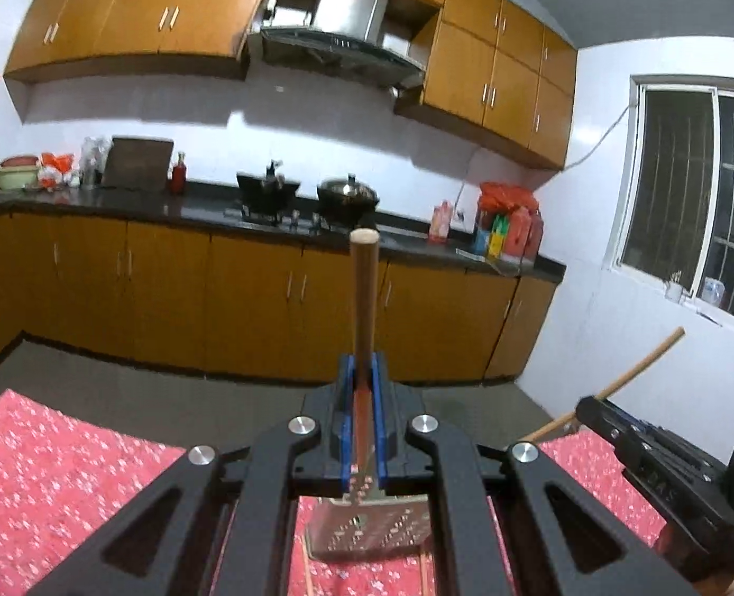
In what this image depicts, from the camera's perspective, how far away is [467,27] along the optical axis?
1254mm

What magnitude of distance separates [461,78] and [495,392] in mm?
1856

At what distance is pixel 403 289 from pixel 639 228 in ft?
4.804

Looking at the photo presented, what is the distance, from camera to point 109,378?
1.120 meters

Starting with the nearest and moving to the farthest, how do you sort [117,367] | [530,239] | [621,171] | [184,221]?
1. [184,221]
2. [117,367]
3. [621,171]
4. [530,239]

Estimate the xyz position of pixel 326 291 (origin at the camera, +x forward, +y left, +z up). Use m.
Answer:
(1.384, 0.175, 0.027)

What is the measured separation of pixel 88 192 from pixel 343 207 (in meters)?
1.381

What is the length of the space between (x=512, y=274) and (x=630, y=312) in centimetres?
72.5

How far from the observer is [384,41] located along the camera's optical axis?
4.960ft

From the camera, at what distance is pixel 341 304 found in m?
1.430

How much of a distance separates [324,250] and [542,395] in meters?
1.621

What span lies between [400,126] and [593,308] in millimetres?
1564

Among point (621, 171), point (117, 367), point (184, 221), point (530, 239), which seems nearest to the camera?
point (184, 221)

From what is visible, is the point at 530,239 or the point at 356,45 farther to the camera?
the point at 530,239

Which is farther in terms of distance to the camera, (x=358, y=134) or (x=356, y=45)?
(x=358, y=134)

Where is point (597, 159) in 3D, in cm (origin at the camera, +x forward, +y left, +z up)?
(149.4, -142.6, 82.5)

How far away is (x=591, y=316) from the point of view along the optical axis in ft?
5.066

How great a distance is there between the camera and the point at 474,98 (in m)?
1.431

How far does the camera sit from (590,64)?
137.8 cm

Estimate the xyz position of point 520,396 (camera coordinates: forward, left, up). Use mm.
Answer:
(1902, -1003, -654)

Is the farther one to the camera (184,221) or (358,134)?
(358,134)

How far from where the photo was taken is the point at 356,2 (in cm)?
112.5

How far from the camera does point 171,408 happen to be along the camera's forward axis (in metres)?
1.132
